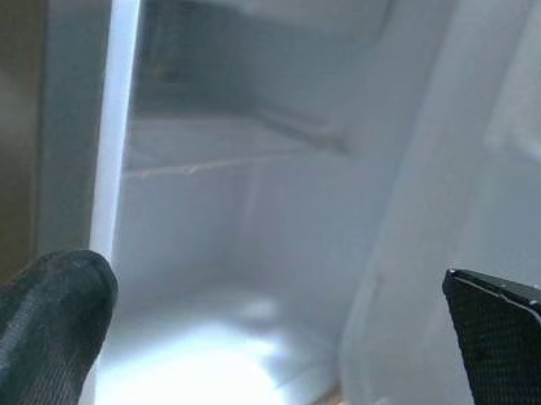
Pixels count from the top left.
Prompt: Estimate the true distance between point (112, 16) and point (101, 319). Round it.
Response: 0.09 m

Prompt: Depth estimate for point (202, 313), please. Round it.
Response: 0.53 m

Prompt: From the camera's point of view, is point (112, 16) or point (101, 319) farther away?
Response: Point (112, 16)

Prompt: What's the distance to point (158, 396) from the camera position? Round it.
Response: 0.42 m

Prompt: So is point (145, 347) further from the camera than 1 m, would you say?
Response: No

